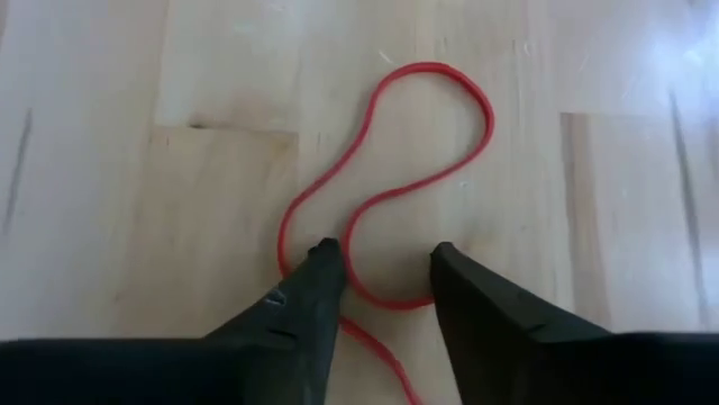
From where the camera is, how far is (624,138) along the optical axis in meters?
0.116

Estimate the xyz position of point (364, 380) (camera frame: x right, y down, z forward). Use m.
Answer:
(0.002, 0.048, 0.097)

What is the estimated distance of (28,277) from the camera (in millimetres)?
91

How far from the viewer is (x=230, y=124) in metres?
0.103

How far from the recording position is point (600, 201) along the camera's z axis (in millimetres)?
112

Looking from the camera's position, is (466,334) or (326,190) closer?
(466,334)

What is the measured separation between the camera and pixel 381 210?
0.342ft

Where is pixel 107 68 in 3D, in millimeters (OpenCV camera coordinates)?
(-70, -37, 101)

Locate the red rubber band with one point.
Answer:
(402, 190)

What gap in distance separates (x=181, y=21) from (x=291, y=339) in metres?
0.097

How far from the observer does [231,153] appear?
102mm

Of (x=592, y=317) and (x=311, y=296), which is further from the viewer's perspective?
(x=592, y=317)

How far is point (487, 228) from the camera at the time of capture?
0.351 feet

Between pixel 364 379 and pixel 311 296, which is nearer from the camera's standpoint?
pixel 311 296

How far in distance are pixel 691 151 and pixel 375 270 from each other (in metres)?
0.112

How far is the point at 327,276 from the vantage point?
3.25 inches

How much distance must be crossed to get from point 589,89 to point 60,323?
0.547 ft

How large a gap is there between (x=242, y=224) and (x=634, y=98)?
13.0cm
